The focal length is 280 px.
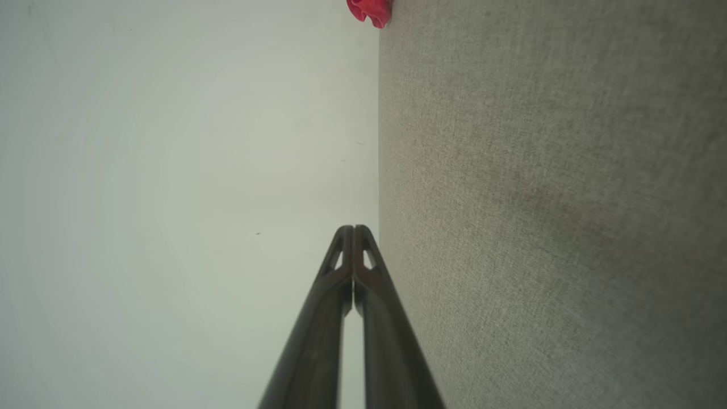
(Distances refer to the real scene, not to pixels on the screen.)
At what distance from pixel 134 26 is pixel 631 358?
0.615 m

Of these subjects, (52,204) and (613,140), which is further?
(52,204)

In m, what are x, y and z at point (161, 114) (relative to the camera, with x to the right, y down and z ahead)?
(-0.332, -0.150, 0.461)

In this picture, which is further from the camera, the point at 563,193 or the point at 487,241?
the point at 487,241

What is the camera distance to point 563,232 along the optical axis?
110 mm

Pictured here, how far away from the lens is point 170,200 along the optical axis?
0.534 m

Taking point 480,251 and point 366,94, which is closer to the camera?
point 480,251

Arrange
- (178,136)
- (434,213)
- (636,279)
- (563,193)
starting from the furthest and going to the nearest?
(178,136)
(434,213)
(563,193)
(636,279)

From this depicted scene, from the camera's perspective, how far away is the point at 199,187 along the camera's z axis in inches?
20.84

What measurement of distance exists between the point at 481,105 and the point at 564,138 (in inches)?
2.24

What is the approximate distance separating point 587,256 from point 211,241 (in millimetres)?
631

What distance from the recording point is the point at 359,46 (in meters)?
0.455

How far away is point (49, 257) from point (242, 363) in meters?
0.520

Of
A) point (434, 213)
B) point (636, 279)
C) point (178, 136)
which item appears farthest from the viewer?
point (178, 136)

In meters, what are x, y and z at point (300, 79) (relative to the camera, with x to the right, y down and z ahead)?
(-0.099, -0.208, 0.467)

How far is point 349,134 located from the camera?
0.522m

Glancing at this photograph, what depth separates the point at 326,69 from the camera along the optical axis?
0.465m

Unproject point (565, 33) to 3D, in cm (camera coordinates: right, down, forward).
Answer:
(7.7, -6.3, 9.8)

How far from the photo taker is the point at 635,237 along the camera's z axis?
0.085 m

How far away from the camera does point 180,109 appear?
0.461m

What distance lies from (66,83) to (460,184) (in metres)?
0.605

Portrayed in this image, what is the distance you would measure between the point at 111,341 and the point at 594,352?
0.950 meters

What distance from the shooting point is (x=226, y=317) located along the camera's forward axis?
0.694 metres
